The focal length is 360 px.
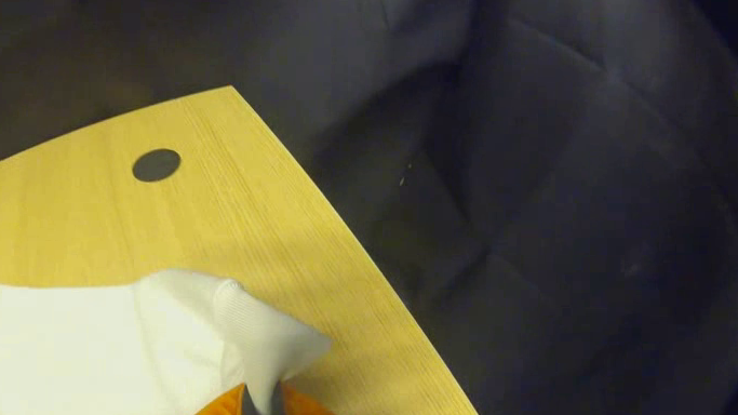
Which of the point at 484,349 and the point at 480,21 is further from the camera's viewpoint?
the point at 484,349

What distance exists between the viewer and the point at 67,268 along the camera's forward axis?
0.204 meters

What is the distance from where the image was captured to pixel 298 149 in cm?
55.2

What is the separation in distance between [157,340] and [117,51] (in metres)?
0.372

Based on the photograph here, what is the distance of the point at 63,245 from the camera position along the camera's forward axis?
0.217m

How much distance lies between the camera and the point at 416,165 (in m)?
0.639

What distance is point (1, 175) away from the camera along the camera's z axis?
0.250 metres

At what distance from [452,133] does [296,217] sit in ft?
1.221

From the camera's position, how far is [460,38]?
459 mm

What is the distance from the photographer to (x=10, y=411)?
0.099 meters

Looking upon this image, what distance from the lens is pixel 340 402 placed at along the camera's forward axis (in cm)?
19.2

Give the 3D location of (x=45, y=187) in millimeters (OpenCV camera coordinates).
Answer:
(-346, -37, 256)

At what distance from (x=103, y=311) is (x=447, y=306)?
0.548m

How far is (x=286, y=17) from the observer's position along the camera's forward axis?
37.8cm

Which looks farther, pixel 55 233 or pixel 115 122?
pixel 115 122

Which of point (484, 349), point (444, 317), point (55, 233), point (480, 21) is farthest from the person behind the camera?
point (444, 317)

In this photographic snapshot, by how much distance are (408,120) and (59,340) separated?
57.7cm

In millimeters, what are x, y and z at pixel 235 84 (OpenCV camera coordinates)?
(-173, -199, 429)

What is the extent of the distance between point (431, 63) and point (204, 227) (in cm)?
42.7

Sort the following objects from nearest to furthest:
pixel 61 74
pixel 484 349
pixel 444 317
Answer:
pixel 61 74 → pixel 484 349 → pixel 444 317

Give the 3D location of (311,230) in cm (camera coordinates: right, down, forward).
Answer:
(-4.9, 2.2, 29.1)

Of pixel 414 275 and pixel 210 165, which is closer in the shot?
pixel 210 165

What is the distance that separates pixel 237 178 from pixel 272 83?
0.708ft
